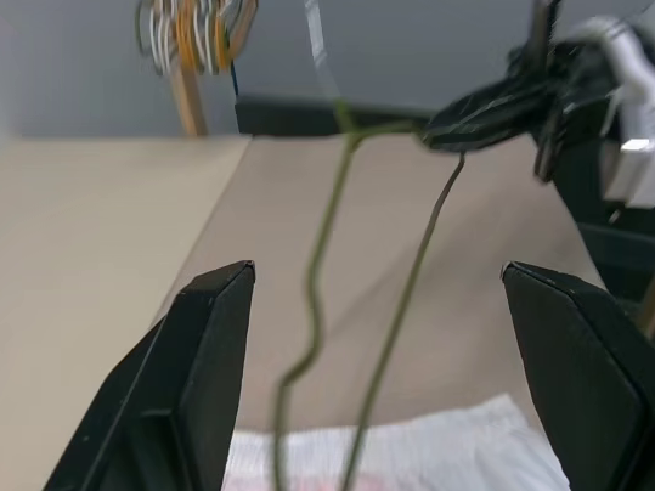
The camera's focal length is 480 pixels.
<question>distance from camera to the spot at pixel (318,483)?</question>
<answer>294 mm.</answer>
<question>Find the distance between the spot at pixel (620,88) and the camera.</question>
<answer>246 mm.</answer>
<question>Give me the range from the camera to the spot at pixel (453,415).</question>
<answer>321 mm.</answer>
